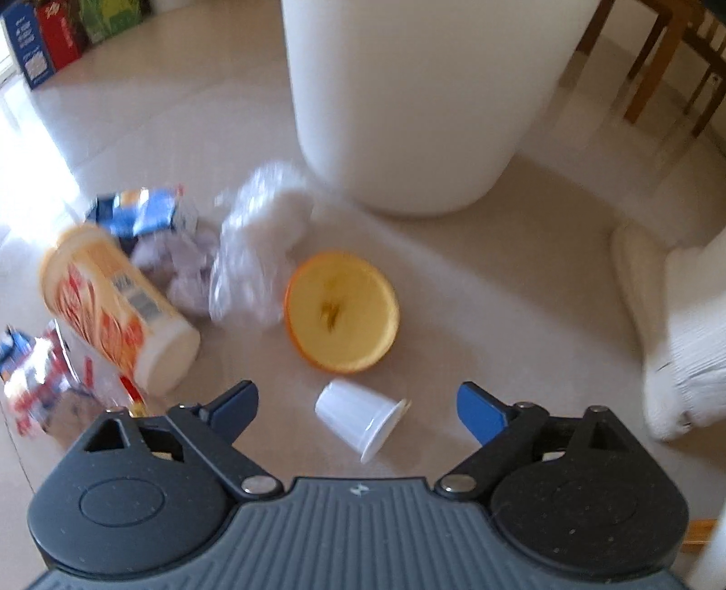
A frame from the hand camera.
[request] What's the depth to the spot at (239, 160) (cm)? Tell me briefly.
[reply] About 30.0 centimeters.
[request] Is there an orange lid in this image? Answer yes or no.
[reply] yes
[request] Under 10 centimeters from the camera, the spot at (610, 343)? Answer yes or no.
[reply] no
